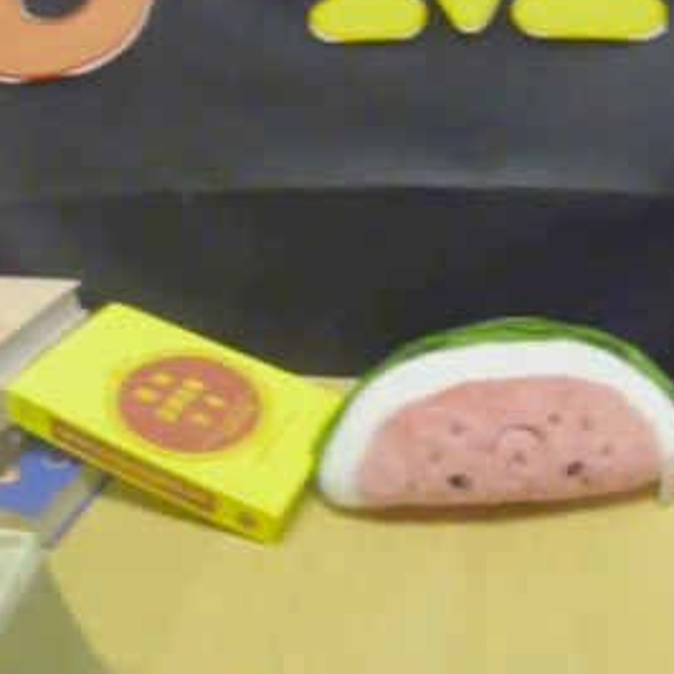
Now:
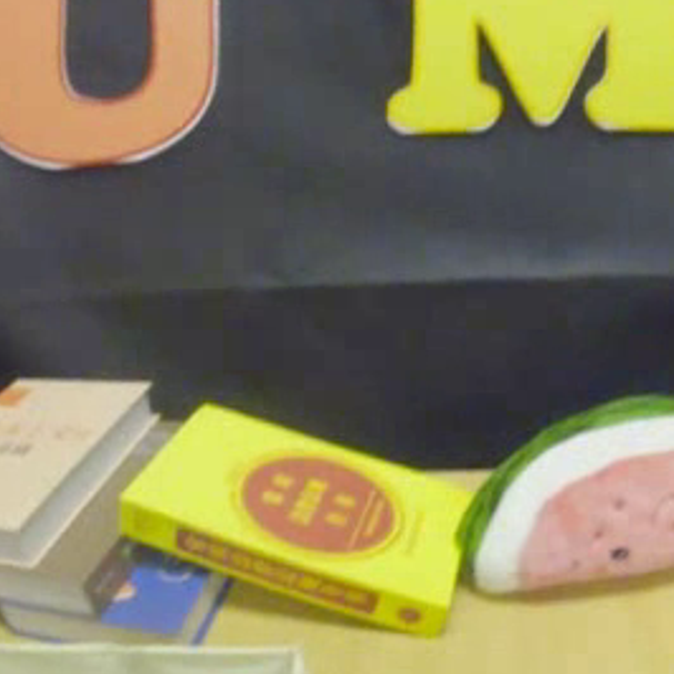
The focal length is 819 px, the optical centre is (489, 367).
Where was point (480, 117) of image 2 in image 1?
[403, 26]
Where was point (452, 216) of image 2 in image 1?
[377, 124]
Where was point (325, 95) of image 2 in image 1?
[255, 8]
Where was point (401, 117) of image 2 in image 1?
[324, 27]
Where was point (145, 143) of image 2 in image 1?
[90, 56]
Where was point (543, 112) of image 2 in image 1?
[469, 20]
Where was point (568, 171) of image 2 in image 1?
[497, 79]
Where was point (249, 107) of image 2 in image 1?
[184, 22]
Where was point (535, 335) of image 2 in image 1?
[456, 248]
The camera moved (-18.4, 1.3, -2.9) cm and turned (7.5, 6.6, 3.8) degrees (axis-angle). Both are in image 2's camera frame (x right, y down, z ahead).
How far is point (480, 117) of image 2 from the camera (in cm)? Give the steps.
Same point in image 1: (403, 26)
Lens distortion: too large to triangulate
Depth ≈ 78.9 cm
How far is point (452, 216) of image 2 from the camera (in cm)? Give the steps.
Same point in image 1: (377, 124)
Lens distortion: too large to triangulate
Depth ≈ 81.9 cm
